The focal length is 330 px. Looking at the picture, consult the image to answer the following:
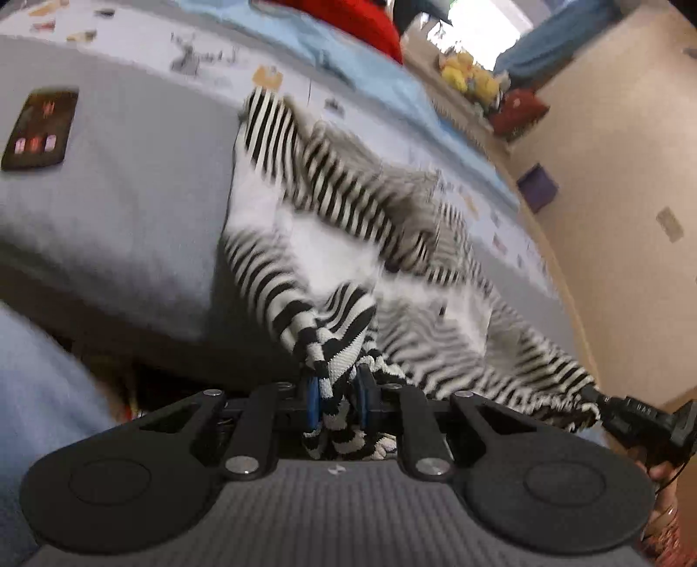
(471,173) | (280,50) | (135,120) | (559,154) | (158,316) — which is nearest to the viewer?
(158,316)

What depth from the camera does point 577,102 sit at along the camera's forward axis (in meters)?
1.176

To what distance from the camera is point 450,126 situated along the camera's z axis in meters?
1.245

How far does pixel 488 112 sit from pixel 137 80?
1705 mm

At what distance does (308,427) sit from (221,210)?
0.282m

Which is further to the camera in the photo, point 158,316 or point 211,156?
point 211,156

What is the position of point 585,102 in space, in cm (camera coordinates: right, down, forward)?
(131.3, -101.4, 113.4)

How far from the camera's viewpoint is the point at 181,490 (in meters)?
0.048

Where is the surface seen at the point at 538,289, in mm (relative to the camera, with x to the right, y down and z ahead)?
(629, -6, 895)

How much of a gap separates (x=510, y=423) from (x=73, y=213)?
33.6 cm

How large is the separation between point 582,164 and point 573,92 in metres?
0.473

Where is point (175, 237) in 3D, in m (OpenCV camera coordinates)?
(-0.154, -0.050, 0.269)

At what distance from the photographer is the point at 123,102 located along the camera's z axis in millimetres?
296

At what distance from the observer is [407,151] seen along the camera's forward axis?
0.754m

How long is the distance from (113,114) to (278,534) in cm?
44.4

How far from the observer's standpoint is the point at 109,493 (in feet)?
0.134

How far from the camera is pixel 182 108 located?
0.356 m

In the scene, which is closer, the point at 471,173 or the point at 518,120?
the point at 471,173

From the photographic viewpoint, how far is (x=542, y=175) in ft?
4.389

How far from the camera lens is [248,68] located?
0.523 m

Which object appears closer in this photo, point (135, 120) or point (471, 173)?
point (135, 120)

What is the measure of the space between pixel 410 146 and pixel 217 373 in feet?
2.466

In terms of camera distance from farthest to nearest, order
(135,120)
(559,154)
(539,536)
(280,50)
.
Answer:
1. (559,154)
2. (280,50)
3. (135,120)
4. (539,536)
